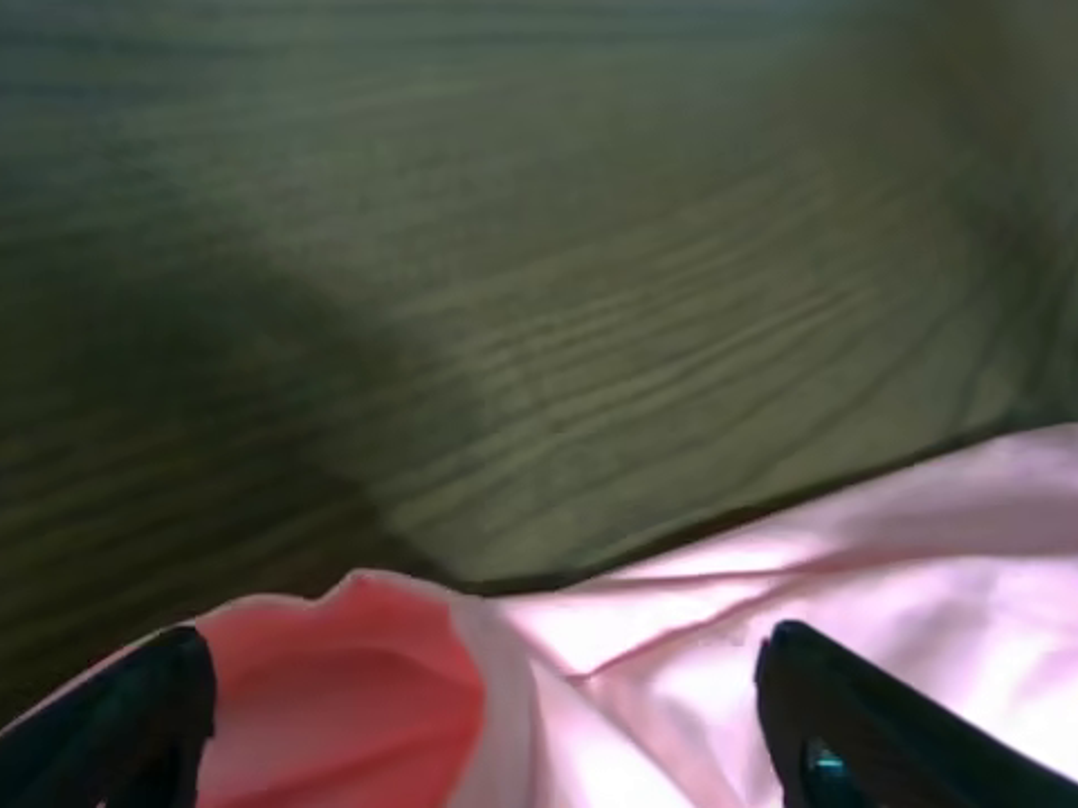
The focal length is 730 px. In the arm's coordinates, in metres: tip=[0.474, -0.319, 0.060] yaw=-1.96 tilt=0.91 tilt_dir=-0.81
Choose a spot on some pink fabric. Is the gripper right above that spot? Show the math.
Pink fabric: at (416, 696)
Where the gripper would land: (342, 664)
Offset right in the picture ≈ 0.016 m
Offset up in the picture ≈ -0.007 m
Picture right, in the arm's axes = (cos(yaw), sin(yaw)) = (cos(-1.96), sin(-1.96)) = (-0.379, -0.925)
Picture up, in the arm's axes = (-sin(yaw), cos(yaw)) = (0.925, -0.379)
Move = offset right × picture right + offset up × picture up = 0.016 × (-0.379, -0.925) + (-0.007) × (0.925, -0.379) = (-0.013, -0.012) m
Goal = tip + move = (0.474, -0.319) + (-0.013, -0.012) = (0.461, -0.331) m
Distance to move = √((-0.013)² + (-0.012)²) = 0.018 m
Lined up (within 0.02 m)? 0.018 < 0.02, so yes
